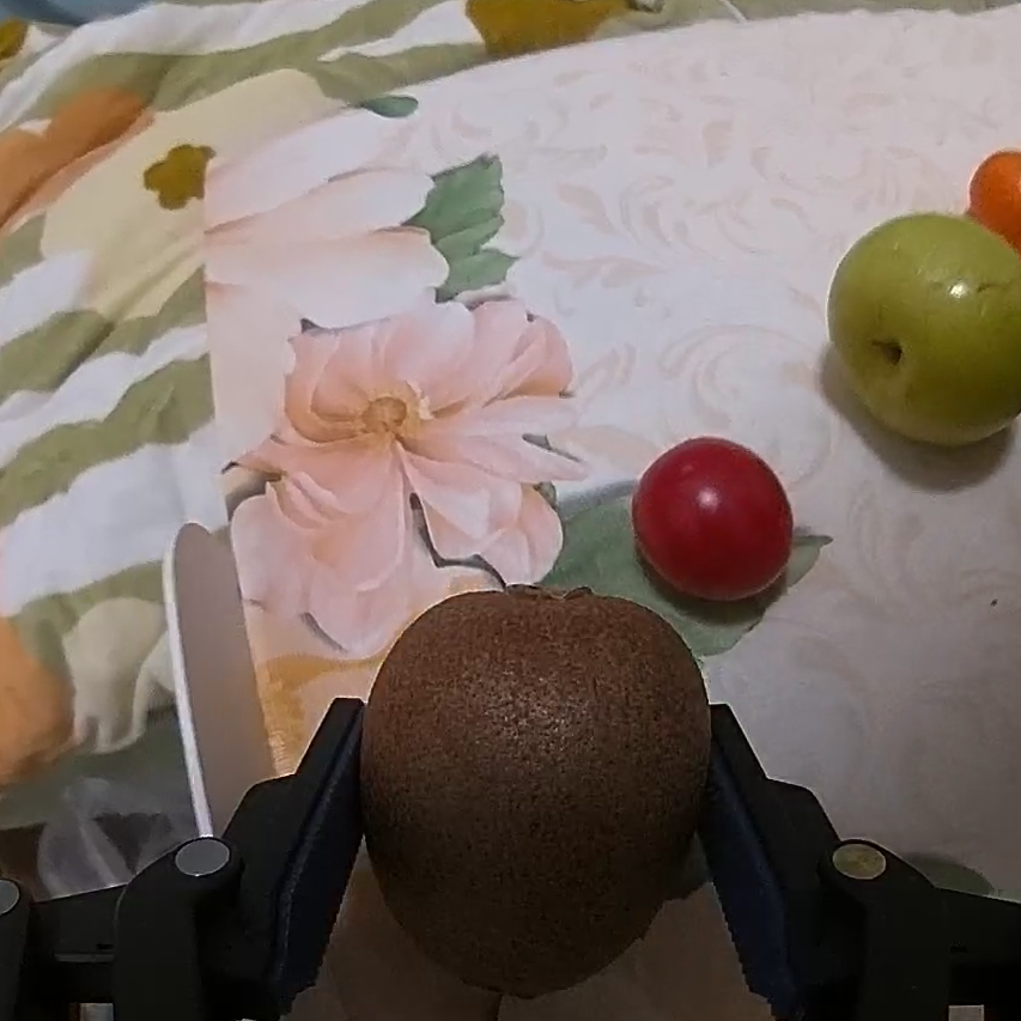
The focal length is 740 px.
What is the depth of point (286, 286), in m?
0.208
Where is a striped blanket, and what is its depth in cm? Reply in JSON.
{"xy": [56, 232], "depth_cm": 50.2}
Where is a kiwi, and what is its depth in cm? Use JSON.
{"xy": [535, 746], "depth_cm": 8.9}
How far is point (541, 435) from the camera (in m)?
0.174
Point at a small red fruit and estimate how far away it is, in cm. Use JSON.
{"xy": [707, 508], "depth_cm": 13.4}
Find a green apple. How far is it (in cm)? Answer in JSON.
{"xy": [941, 318], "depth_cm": 12.8}
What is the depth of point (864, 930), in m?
0.063
